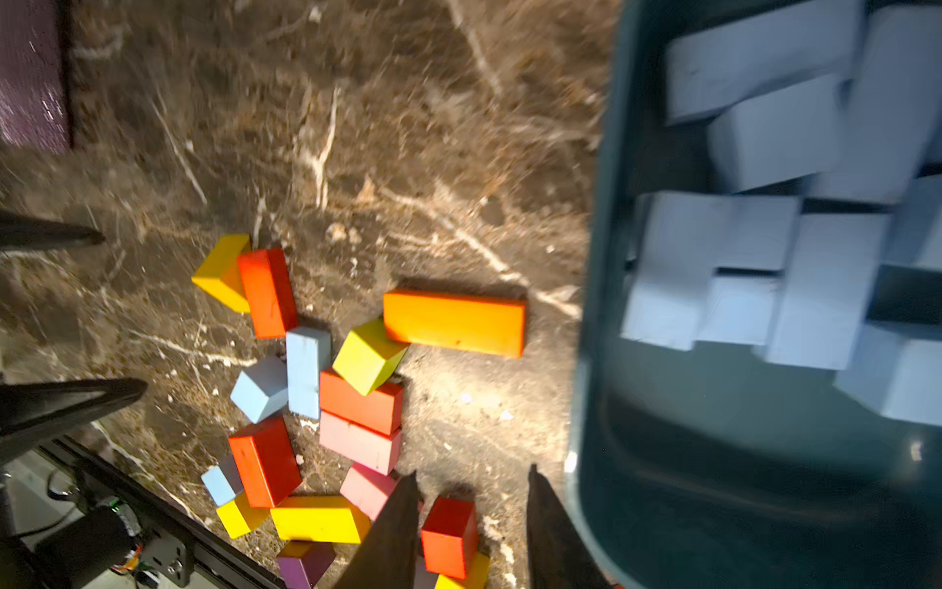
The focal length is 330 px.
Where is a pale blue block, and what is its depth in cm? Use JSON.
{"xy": [260, 391], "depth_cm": 24.1}
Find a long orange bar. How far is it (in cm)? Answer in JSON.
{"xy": [472, 324], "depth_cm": 19.3}
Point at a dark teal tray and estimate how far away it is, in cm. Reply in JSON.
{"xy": [737, 479], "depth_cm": 17.4}
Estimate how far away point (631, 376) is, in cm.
18.2
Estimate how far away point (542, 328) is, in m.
0.195
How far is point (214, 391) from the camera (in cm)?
30.4
